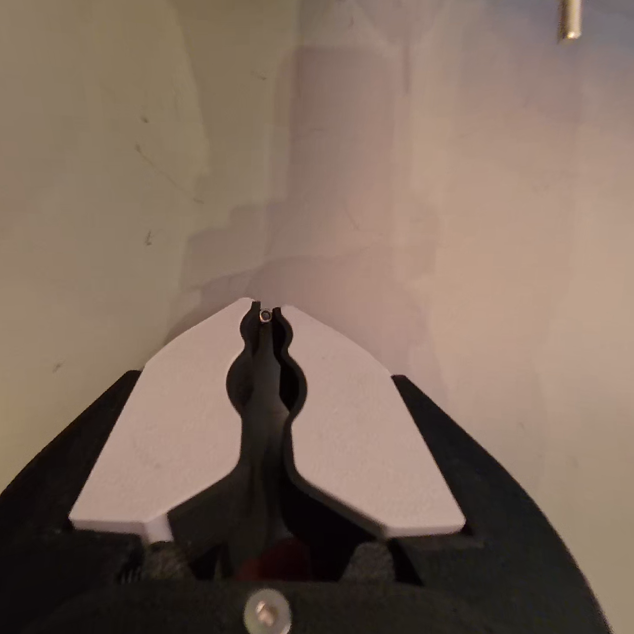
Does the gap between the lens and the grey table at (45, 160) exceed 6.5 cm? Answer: yes
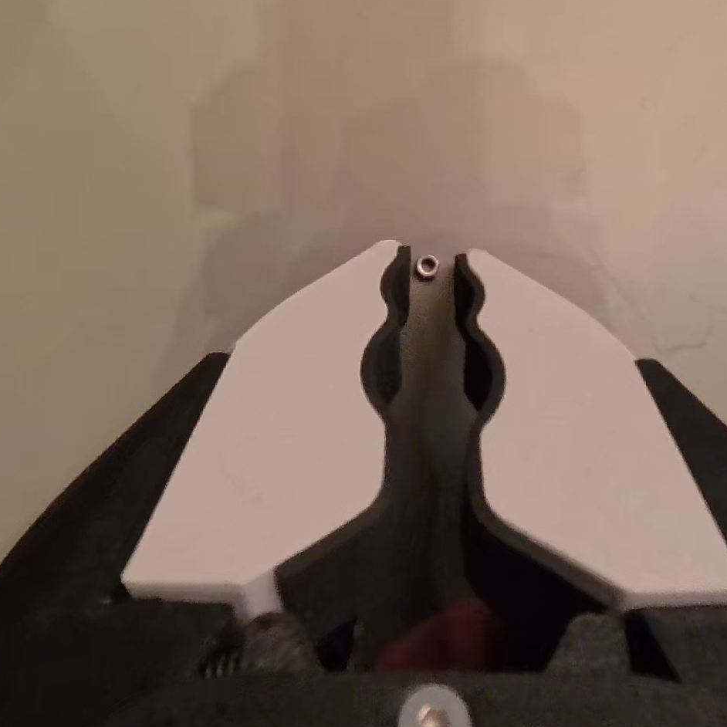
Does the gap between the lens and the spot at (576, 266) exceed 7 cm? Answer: yes
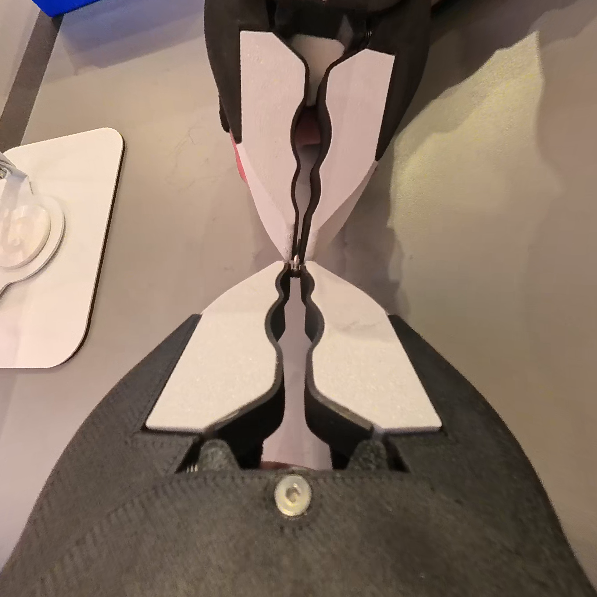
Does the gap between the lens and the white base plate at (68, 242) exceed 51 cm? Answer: no
